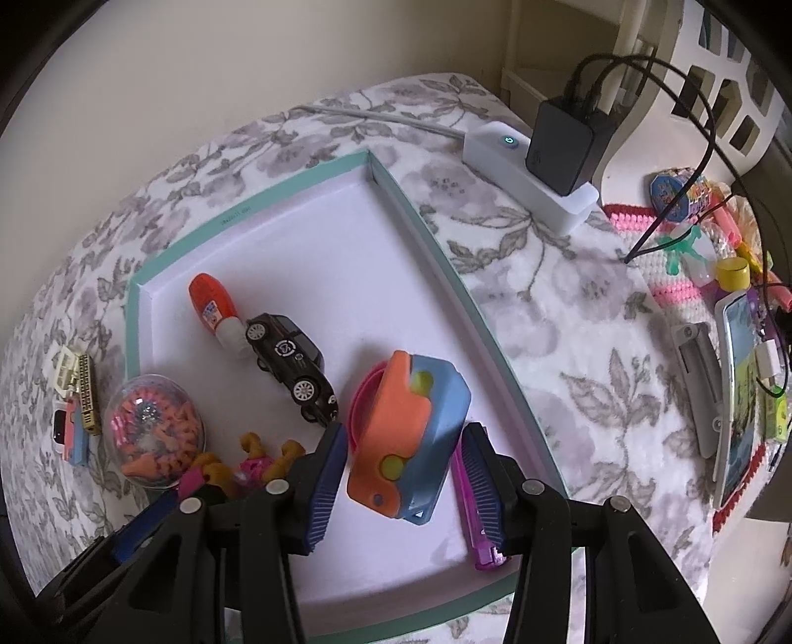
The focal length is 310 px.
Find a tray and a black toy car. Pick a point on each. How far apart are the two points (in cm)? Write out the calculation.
Tray: pixel (331, 249), depth ≈ 20.2 cm
Black toy car: pixel (284, 349), depth ≈ 14.8 cm
Offset across the image ≈ 7.1 cm
Depth offset = 20.2 - 14.8 = 5.4 cm
Total distance = √(offset across the image² + depth offset²) = √(7.1² + 5.4²) = 8.9 cm
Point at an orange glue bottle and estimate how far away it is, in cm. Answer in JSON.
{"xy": [213, 302], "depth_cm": 17.2}
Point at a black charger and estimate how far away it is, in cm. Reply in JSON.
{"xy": [570, 139], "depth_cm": 13.2}
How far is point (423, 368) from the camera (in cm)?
12.7
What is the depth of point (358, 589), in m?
0.135
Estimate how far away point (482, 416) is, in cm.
16.3
